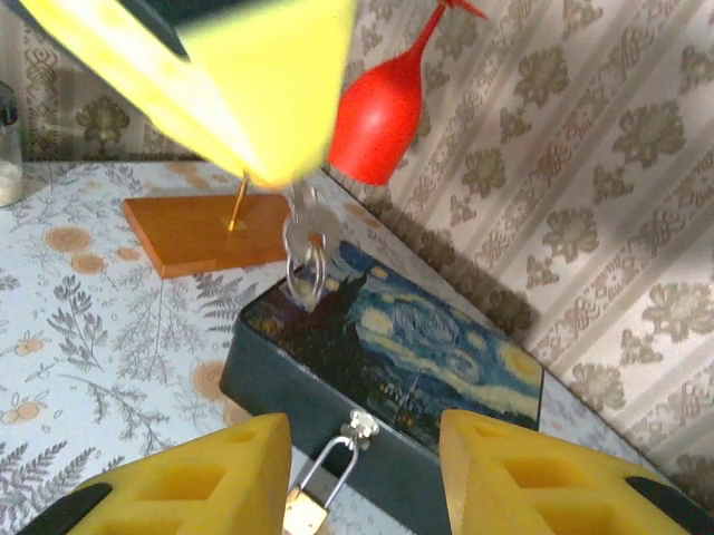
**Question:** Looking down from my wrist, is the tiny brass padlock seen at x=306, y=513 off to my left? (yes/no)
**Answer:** yes

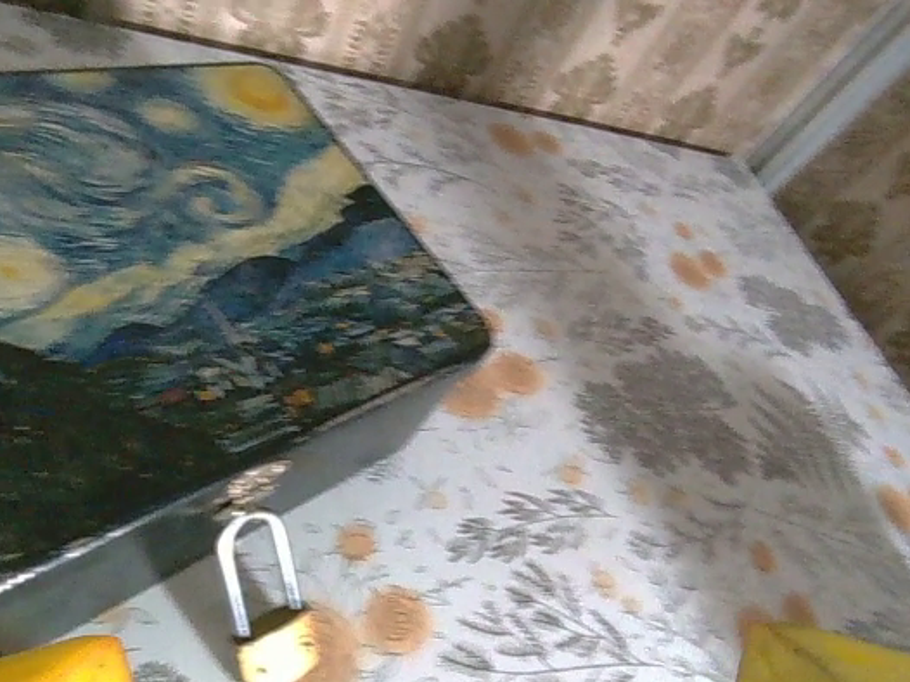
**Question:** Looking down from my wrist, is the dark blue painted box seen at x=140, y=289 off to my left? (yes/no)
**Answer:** yes

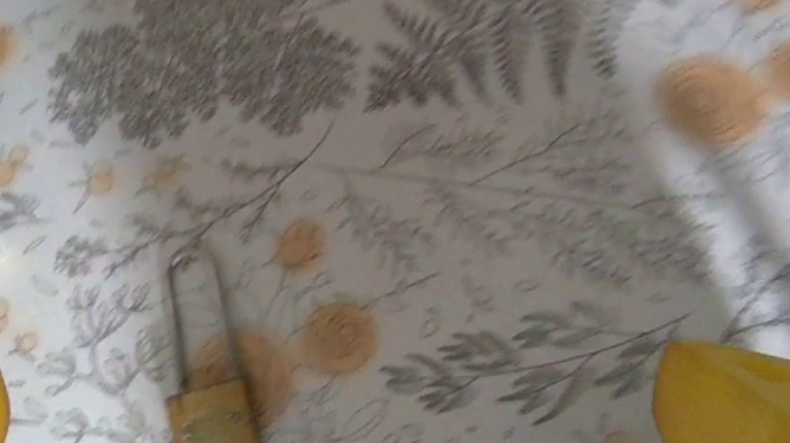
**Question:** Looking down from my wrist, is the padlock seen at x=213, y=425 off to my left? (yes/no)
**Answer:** yes

